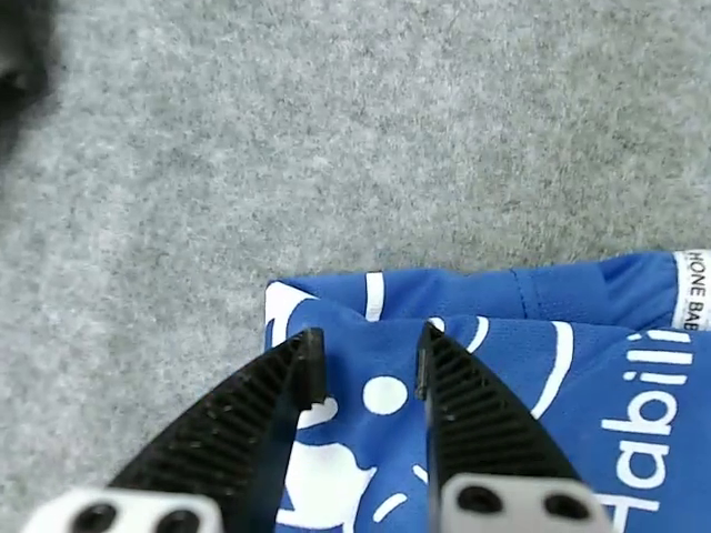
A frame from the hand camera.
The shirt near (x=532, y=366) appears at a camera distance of 13 centimetres.
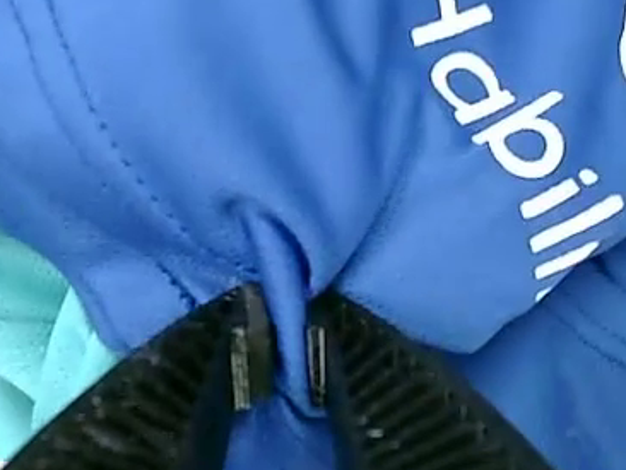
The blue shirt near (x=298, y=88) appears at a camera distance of 13 centimetres.
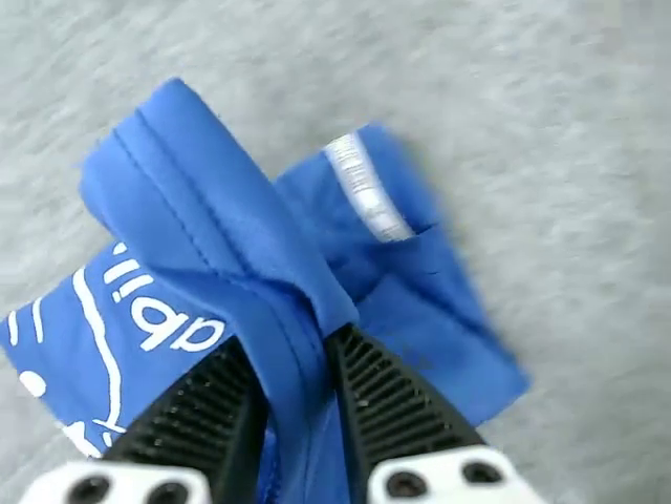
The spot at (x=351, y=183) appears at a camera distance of 21 centimetres.
